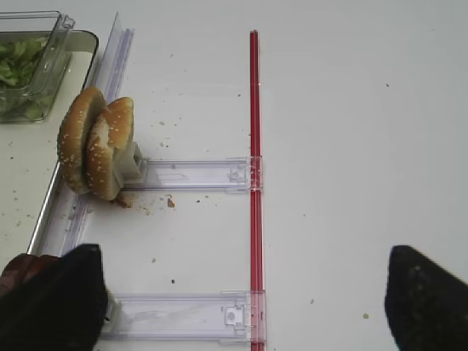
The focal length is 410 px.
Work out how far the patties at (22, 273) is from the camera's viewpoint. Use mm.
279 mm.
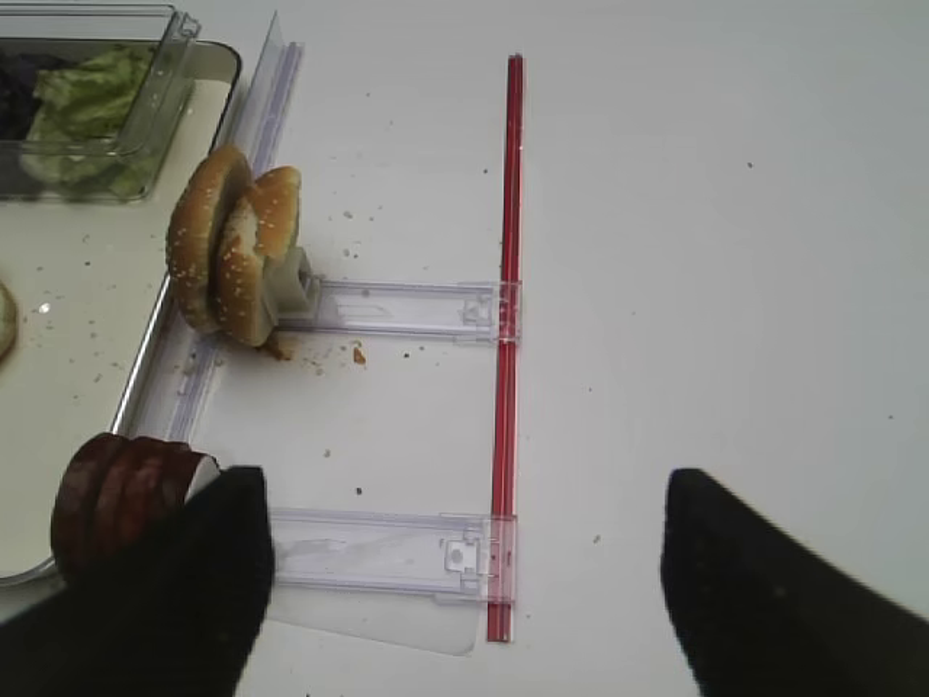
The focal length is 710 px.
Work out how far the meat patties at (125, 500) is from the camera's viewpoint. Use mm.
272 mm.
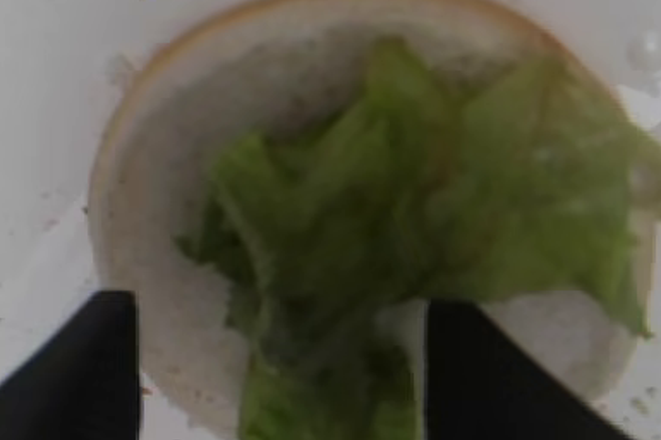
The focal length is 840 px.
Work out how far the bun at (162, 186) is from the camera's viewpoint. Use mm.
142 mm.
